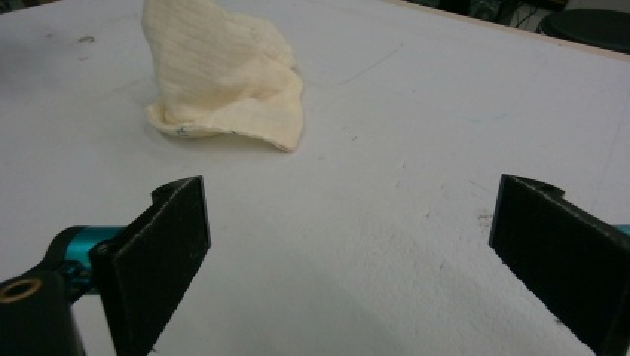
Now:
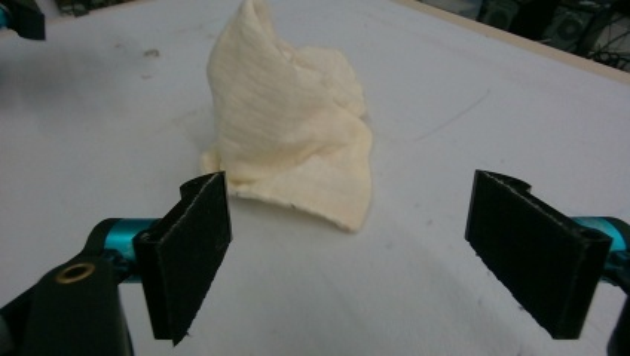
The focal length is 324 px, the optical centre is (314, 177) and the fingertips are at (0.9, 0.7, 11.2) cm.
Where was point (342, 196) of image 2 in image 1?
[277, 124]
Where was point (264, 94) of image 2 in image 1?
[196, 34]
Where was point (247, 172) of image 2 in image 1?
[190, 114]
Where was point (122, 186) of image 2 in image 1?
[70, 145]
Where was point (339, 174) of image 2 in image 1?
[274, 109]
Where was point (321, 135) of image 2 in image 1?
[255, 80]
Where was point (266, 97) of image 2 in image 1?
[198, 37]
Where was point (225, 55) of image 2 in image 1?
[156, 4]
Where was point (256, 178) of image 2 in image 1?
[199, 117]
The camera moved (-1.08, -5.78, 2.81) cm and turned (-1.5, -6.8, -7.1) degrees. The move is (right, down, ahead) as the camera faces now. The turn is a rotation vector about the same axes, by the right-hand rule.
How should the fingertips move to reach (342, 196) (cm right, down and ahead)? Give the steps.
Same point in image 1: (277, 124)
Lens distortion: small
Corrected for the turn = (277, 124) rotated by (1.5, 6.8, 7.1) degrees = (323, 114)
Parallax in y = 114 - 196 = -82 px
Pixels from centre = 114 - 177 = -63 px
Depth = (focal length × move down - pixels from centre × move ahead) / parallax = (324 × (-5.78) - (-63) × 2.81) / (-82) = (-1872.72 - (-177.03)) / (-82) = -1695.69 / (-82) = 20.7 cm
Right of the camera = (x - centre x) × depth / focal length = (342 - 314) × 20.7 / 324 = 1.8 cm
Down from the camera = (y - centre y) × depth / focal length = (196 - 177) × 20.7 / 324 = 1.2 cm
From the fingertips = (right, down, depth) - fingertips = (1.8, 1.2, 20.7) - (0.9, 0.7, 11.2) = (0.9, 0.5, 9.5) cm
Between the fingers? no
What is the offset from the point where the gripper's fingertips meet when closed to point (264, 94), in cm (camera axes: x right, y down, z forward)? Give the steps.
Same point in image 1: (196, 34)
Lens distortion: small
Corrected for the turn = (196, 34) rotated by (1.5, 6.8, 7.1) degrees = (255, 18)
Parallax in y = 18 - 94 = -76 px
Pixels from centre = 18 - 177 = -159 px
Depth = (focal length × move down - pixels from centre × move ahead) / parallax = (324 × (-5.78) - (-159) × 2.81) / (-76) = (-1872.72 - (-446.79)) / (-76) = -1425.93 / (-76) = 18.8 cm
Right of the camera = (x - centre x) × depth / focal length = (264 - 314) × 18.8 / 324 = -2.9 cm
Down from the camera = (y - centre y) × depth / focal length = (94 - 177) × 18.8 / 324 = -4.8 cm
From the fingertips = (right, down, depth) - fingertips = (-2.9, -4.8, 18.8) - (0.9, 0.7, 11.2) = (-3.8, -5.5, 7.6) cm
Between the fingers? no
